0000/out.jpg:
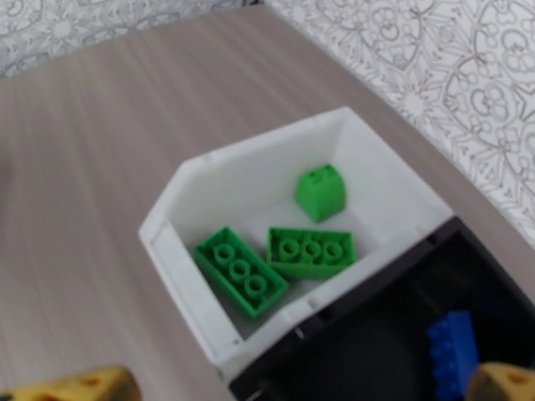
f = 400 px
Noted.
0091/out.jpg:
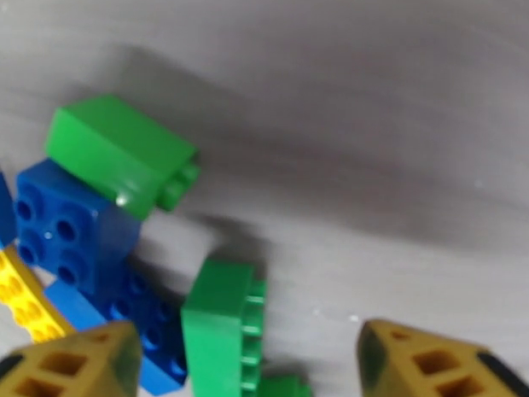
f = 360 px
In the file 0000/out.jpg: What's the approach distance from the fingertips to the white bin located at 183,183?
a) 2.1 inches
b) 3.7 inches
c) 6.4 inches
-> c
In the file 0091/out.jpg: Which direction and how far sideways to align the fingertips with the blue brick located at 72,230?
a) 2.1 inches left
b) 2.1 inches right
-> a
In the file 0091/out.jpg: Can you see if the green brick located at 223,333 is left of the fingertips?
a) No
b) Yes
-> b
